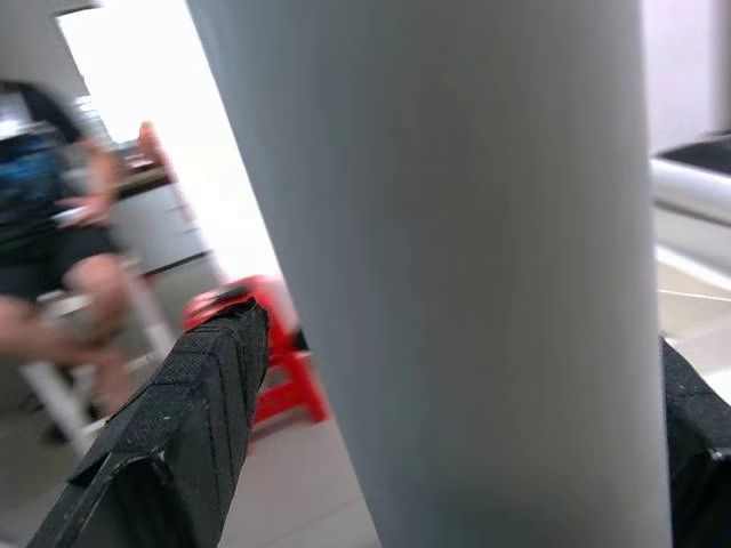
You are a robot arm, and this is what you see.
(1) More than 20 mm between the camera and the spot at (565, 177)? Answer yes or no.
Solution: yes
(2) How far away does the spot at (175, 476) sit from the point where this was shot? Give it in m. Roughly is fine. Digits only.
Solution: 0.06
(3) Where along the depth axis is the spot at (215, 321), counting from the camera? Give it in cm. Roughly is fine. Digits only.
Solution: 9
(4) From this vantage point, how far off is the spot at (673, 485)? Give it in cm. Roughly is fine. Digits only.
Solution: 6
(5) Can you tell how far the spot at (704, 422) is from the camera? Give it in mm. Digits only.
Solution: 61
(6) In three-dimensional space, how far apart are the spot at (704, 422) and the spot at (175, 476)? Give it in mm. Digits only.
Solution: 70
